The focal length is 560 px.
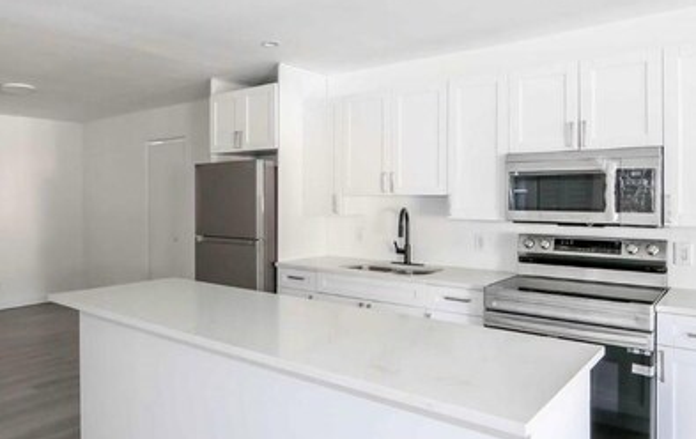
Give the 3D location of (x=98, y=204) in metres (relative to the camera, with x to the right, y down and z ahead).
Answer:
(-3.25, -0.19, 6.89)

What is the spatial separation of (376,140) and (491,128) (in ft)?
2.74

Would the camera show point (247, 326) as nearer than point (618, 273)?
Yes

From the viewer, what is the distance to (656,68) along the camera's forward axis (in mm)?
2940

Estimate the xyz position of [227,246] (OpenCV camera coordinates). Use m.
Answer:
(-0.95, 0.21, 4.26)

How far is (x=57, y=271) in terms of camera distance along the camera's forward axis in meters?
6.88

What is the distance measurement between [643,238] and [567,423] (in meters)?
1.88

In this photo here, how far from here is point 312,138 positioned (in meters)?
4.42

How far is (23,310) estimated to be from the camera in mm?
6240

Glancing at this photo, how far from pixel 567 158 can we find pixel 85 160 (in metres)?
6.07

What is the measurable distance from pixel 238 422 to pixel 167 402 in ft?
1.46

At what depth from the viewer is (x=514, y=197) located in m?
3.38

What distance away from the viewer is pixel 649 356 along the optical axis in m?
2.78

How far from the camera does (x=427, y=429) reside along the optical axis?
161 cm

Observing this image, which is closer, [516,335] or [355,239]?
[516,335]

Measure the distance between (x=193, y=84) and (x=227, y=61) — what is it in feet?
3.09

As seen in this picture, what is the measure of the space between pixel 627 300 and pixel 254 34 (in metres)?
2.53

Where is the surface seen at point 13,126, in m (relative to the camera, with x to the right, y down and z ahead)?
(-4.08, -1.13, 6.32)

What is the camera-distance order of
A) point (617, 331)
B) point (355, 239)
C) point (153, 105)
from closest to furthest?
point (617, 331)
point (355, 239)
point (153, 105)

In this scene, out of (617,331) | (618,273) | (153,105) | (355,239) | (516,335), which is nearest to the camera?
(516,335)

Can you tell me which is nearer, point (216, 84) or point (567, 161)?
point (567, 161)

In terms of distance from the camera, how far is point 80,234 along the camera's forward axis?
711cm

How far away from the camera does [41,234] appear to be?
6.69m
